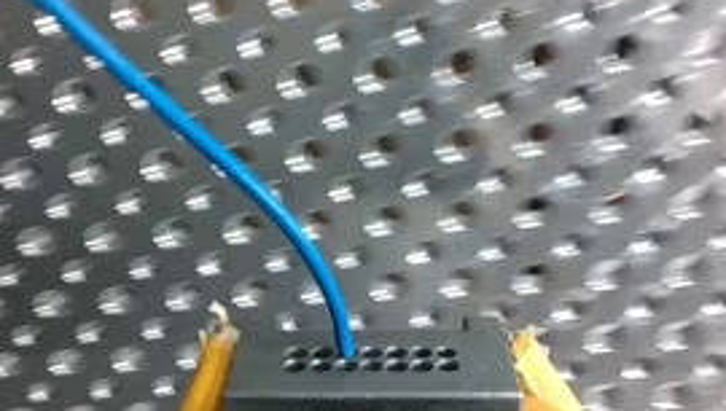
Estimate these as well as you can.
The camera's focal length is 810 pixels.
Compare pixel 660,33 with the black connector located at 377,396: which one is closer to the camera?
the black connector located at 377,396
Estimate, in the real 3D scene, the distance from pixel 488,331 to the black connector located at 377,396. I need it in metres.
0.024 metres
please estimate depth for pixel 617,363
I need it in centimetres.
23.3 centimetres
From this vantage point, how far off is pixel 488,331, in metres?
0.125 metres
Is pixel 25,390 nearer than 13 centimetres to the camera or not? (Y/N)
N
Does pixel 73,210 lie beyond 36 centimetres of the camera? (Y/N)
N
